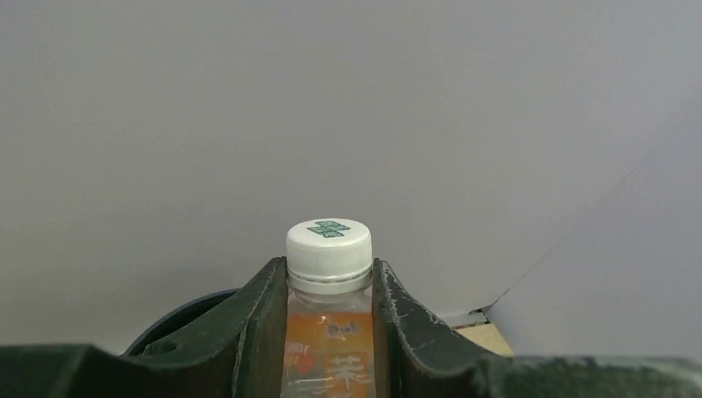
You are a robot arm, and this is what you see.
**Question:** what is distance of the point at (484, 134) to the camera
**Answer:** Close to 0.445 m.

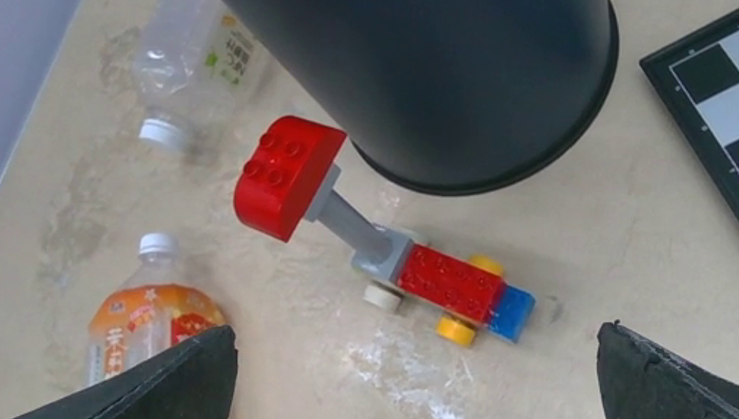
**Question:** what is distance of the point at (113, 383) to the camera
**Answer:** Close to 0.106 m.

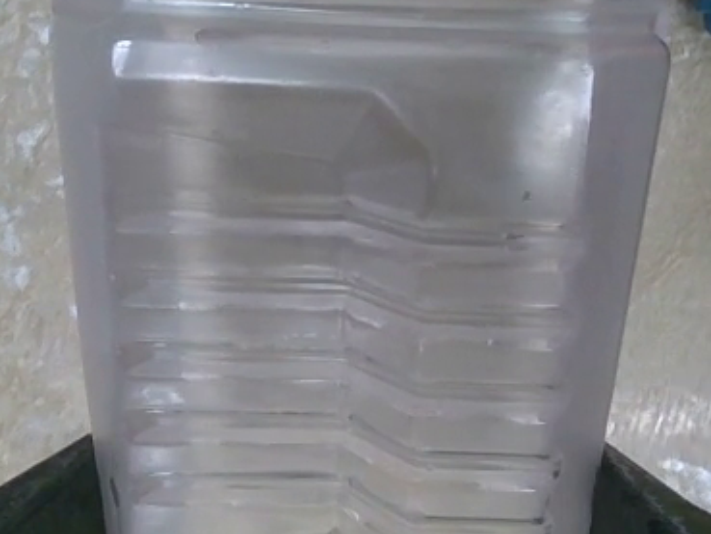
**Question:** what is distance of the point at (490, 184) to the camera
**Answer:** Close to 0.110 m.

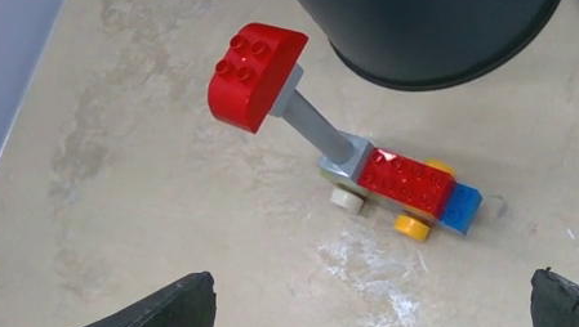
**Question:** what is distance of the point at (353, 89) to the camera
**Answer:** Close to 0.520 m.

